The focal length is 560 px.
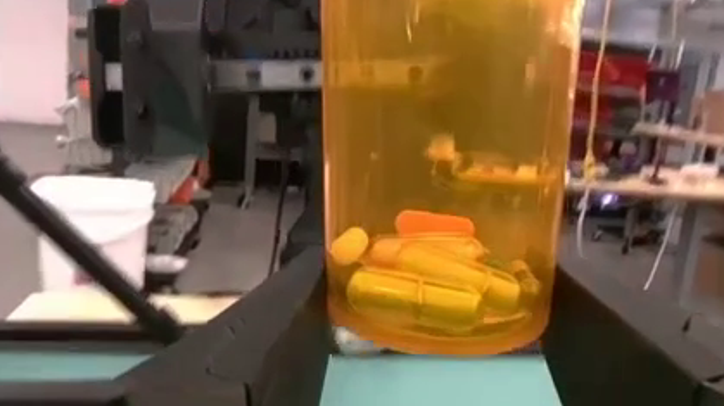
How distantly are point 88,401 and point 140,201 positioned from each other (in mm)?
2395

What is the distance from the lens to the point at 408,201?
0.085 meters

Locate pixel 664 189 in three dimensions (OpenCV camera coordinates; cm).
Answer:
(143.4, -6.7, 260.0)

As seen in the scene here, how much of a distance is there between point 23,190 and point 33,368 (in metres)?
0.176

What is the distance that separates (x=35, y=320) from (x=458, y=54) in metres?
0.699

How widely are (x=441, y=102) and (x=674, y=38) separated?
18.065 ft

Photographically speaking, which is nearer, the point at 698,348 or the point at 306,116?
the point at 698,348

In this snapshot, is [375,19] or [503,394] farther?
[503,394]

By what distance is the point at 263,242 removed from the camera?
3.552m

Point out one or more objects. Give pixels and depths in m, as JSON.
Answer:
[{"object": "large orange bottle", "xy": [450, 116], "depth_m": 0.080}]

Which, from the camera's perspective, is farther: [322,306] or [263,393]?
[322,306]

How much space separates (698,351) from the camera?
0.064 meters

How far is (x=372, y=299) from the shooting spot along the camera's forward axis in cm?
8.9

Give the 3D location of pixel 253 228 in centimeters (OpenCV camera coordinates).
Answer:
(-73.0, 16.9, 379.4)

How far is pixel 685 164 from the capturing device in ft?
11.527

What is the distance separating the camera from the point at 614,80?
4.160m

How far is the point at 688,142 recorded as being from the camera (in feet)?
11.458

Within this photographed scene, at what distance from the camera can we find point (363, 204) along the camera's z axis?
88 millimetres
